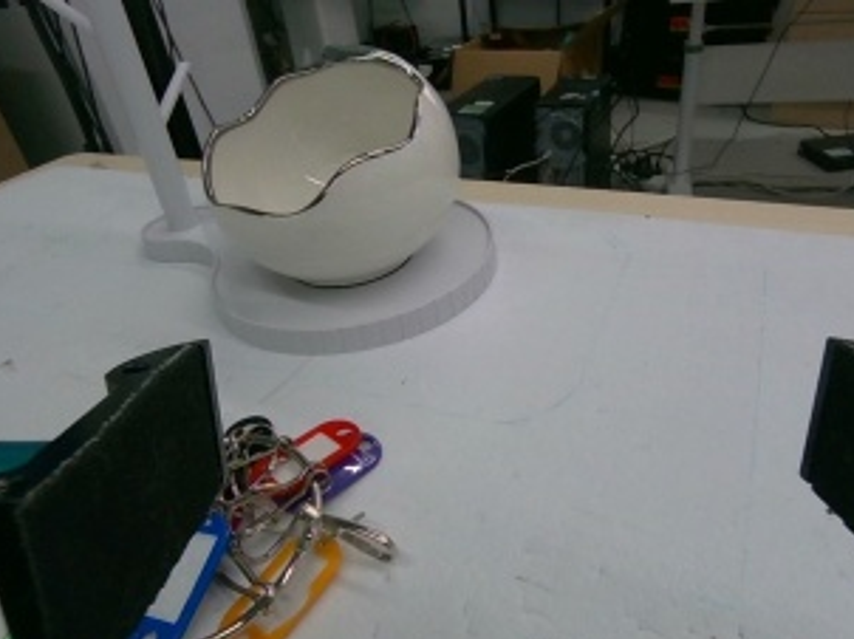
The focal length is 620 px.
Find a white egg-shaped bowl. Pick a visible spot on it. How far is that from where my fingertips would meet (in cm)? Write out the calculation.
Where the fingertips would meet: at (495, 374), depth: about 11.2 cm
White egg-shaped bowl: at (360, 213), depth: about 28.3 cm
Forward = object depth - fingertip depth = 28.3 - 11.2 = 17.1 cm
Right of the fingertips: about -4.9 cm
Down from the fingertips: about -6.4 cm
Distance = sqrt(forward^2 + right^2 + down^2) = sqrt(17.1^2 + (-4.9)^2 + (-6.4)^2) = 18.9 cm
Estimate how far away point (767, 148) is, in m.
2.047
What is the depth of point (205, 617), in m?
0.196
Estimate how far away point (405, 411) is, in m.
0.267
